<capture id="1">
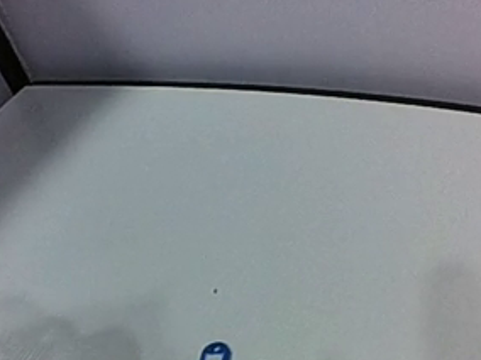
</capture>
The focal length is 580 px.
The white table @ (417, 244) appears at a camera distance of 18.2 inches.
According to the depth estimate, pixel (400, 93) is 25.9 inches from the camera.
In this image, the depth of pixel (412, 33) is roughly 23.5 inches.
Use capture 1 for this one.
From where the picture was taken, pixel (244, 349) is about 16.8 inches away.
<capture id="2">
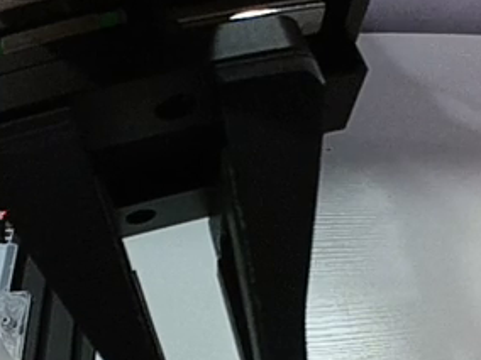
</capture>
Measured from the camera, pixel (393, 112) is 23.1 inches away.
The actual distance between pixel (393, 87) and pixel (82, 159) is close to 22.4 inches.
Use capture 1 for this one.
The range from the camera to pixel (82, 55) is 35.8 inches.
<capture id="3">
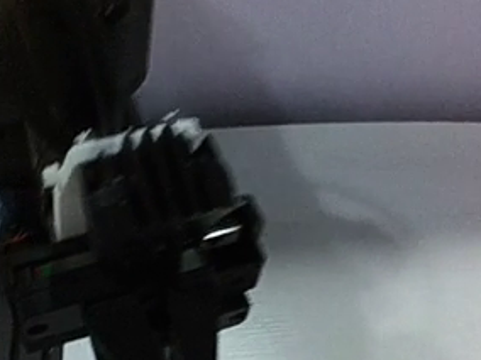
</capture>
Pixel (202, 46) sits 29.4 inches from the camera.
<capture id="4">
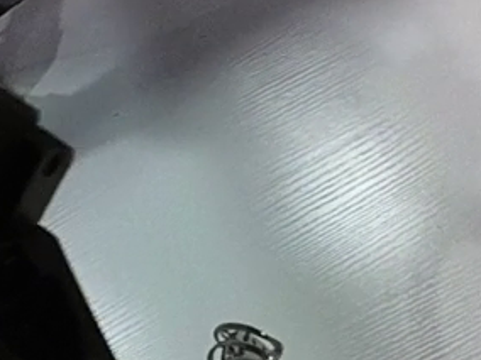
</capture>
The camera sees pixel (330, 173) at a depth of 15.6 inches.
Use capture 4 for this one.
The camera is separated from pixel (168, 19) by 20.0 inches.
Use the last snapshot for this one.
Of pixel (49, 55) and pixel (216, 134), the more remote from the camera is pixel (49, 55).
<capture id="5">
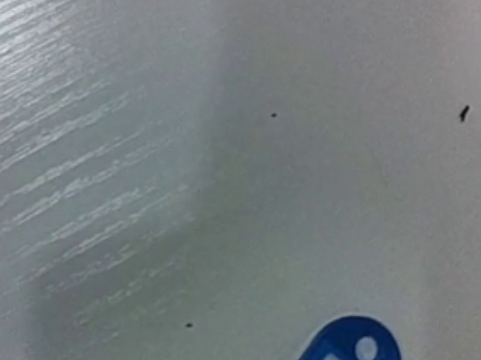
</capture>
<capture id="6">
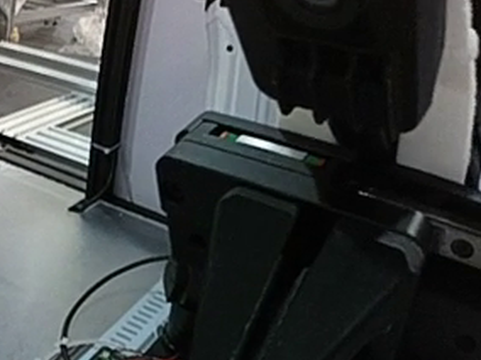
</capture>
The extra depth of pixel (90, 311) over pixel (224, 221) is 17.8 inches.
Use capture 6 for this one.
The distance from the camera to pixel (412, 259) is 4.6 inches.
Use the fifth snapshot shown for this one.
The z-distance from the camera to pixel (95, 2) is 4.3 inches.
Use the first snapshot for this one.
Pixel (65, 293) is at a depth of 20.8 inches.
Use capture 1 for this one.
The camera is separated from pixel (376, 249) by 18.5 inches.
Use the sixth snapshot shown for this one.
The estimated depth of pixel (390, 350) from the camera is 5.1 inches.
